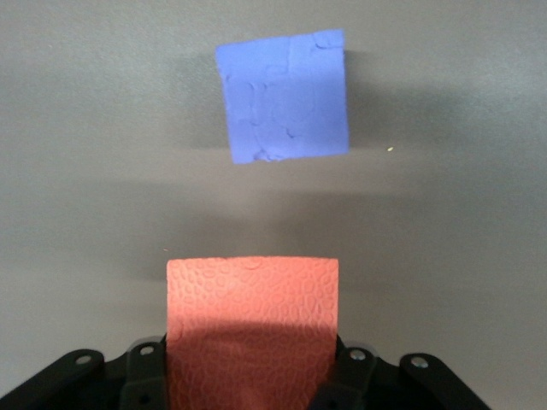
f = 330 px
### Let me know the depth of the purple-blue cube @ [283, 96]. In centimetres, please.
approx. 16.5cm

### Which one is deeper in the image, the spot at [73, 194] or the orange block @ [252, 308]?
the spot at [73, 194]

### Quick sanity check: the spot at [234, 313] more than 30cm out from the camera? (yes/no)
no

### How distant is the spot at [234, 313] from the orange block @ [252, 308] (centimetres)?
approx. 0.6cm

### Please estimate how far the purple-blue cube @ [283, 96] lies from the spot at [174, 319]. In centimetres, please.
approx. 11.5cm

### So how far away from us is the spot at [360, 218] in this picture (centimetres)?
approx. 24.7cm

